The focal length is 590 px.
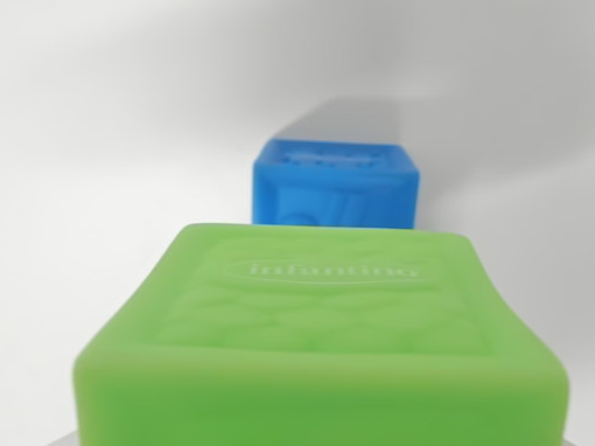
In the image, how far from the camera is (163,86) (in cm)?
23.3

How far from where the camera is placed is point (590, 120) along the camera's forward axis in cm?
22.5

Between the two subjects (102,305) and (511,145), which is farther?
(102,305)

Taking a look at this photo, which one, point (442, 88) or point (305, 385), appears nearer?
point (305, 385)

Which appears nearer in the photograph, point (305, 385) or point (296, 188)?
point (305, 385)

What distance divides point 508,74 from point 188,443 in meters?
0.198

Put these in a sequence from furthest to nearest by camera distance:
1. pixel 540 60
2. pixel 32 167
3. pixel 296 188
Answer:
pixel 32 167 > pixel 540 60 > pixel 296 188

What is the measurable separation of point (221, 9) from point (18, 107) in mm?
89

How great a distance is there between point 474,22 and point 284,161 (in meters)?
0.091

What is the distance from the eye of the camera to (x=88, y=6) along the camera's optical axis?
22.7cm

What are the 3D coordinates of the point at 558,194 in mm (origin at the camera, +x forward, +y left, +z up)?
(233, -105, 12)

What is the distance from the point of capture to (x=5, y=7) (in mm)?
230

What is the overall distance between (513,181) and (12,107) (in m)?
0.200

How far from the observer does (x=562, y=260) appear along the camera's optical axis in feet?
0.789

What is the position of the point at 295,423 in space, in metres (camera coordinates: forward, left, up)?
(0.066, 0.000, -0.023)

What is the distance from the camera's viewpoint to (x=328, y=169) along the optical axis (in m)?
0.192

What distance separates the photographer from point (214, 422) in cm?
6.6

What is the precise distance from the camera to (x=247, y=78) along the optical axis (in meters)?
0.230

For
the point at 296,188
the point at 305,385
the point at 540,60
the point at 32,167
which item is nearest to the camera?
the point at 305,385

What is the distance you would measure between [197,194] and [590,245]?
163 mm

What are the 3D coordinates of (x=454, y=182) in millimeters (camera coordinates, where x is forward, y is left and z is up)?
(235, -63, 16)

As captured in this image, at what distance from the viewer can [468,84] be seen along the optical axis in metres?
0.225

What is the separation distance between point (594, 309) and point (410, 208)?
0.114m
